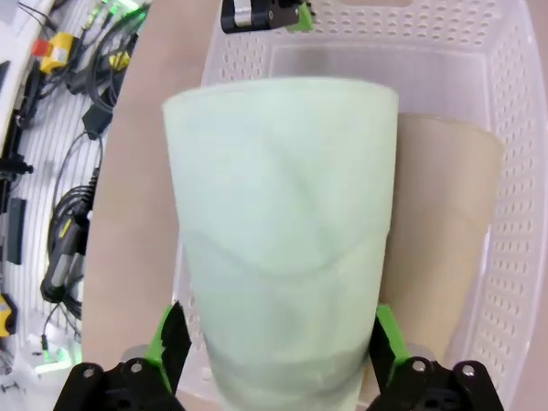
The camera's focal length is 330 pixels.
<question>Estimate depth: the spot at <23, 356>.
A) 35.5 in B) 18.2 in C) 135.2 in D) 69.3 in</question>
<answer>B)</answer>
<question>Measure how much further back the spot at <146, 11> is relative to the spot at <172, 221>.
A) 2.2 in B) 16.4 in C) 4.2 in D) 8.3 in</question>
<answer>D)</answer>
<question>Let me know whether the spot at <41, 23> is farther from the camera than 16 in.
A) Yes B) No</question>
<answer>A)</answer>
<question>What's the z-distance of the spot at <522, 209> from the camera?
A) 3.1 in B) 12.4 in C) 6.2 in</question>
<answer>C)</answer>
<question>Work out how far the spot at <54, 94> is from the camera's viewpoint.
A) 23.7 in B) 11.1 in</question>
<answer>A)</answer>
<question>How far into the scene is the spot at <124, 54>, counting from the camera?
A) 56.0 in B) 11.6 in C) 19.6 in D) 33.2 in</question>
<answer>C)</answer>
